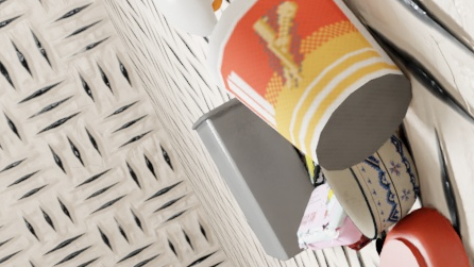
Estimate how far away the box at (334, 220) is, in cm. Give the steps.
Edges: (325, 182), (325, 248)
Actual size ≈ 7.0 cm
Size in the image = 248 - 182 = 66 px
Focal length ≈ 980 px
Distance = focal length * actual size / size in the image = 980 * 7.0 / 66 = 103.9 cm
